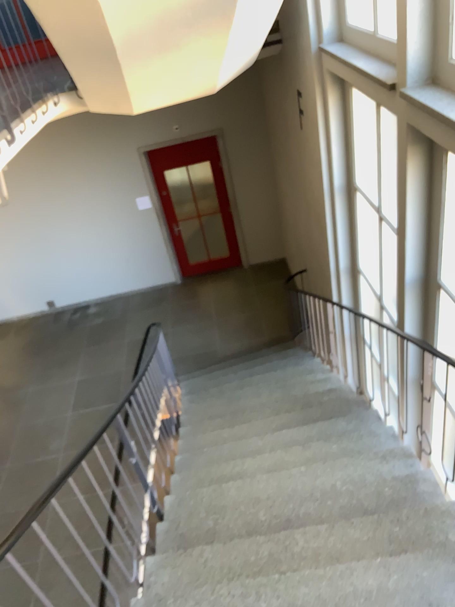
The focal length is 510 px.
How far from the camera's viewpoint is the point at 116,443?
2.64 metres

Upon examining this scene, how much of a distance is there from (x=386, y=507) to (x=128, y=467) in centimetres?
137

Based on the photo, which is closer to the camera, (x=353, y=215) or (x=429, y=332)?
(x=429, y=332)

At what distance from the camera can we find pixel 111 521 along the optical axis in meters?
2.21

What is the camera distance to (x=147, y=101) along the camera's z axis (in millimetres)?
4453

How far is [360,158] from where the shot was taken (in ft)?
14.3

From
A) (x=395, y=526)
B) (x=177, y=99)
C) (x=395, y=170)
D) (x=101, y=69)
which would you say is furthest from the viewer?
(x=177, y=99)

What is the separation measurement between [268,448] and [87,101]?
124 inches

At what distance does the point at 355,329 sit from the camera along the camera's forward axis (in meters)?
4.51

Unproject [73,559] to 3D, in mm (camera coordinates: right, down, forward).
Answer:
(-549, 942, 1845)

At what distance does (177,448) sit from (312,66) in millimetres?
3301

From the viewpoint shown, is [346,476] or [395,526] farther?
[346,476]

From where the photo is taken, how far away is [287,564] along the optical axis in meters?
2.39

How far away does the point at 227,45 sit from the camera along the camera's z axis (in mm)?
3721

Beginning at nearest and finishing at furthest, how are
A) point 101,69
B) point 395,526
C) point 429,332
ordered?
point 395,526 → point 429,332 → point 101,69

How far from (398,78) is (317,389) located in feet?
9.59

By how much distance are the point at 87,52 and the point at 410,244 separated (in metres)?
2.40

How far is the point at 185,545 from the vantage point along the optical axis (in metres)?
2.70

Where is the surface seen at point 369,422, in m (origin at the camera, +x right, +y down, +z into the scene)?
(1.07, 0.93, 3.82)

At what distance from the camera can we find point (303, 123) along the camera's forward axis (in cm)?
489

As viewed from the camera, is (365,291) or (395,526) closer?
(395,526)

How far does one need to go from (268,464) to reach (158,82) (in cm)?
299

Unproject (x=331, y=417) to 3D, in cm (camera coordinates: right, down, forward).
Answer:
(83, 95, 406)
